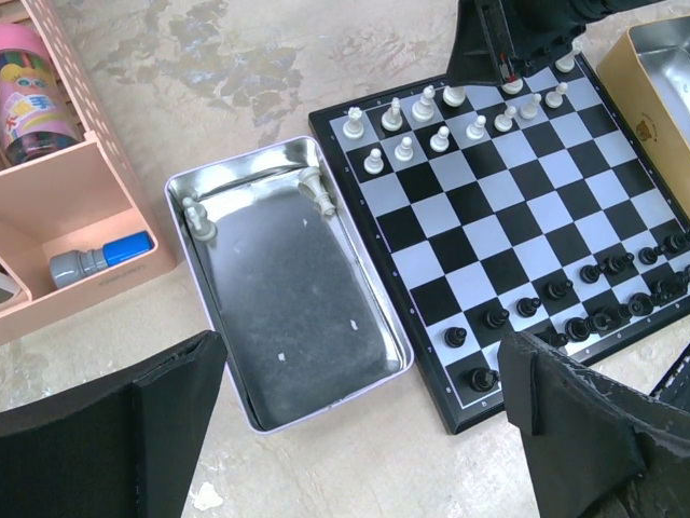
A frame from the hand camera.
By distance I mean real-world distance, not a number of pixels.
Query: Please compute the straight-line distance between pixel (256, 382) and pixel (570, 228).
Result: 28.2 cm
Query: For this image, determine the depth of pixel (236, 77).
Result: 42.8 cm
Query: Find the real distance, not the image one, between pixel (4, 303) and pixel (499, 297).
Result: 34.6 cm
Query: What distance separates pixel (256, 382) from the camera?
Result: 34.0 cm
